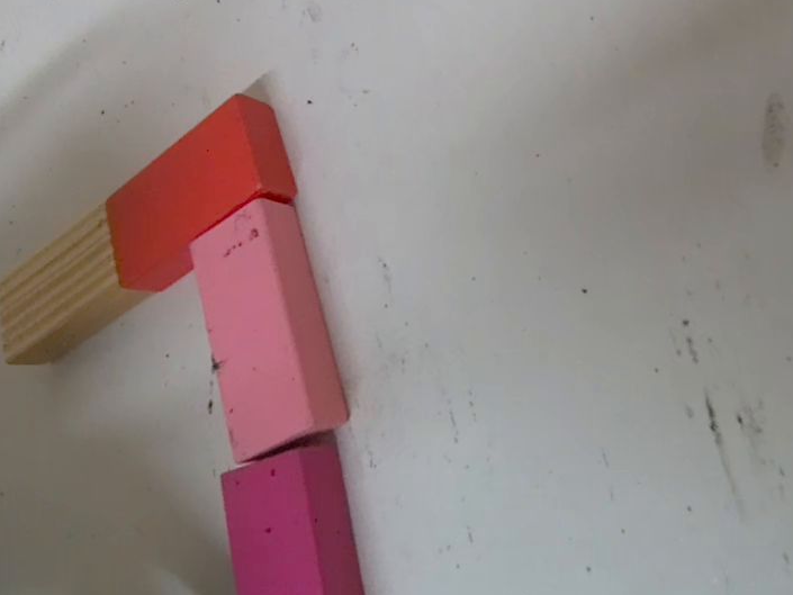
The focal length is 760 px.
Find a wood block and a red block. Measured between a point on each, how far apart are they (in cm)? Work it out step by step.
Wood block: at (57, 297), depth ≈ 24.8 cm
Red block: at (206, 187), depth ≈ 21.8 cm
Gap in the image plane ≈ 6.7 cm
Depth gap = 24.8 - 21.8 = 3.0 cm
Distance = sqrt(gap in the image plane^2 + depth gap^2) = sqrt(6.7^2 + 3.0^2) = 7.3 cm
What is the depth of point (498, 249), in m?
0.193
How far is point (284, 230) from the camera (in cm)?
21.2
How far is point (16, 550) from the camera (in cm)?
26.5
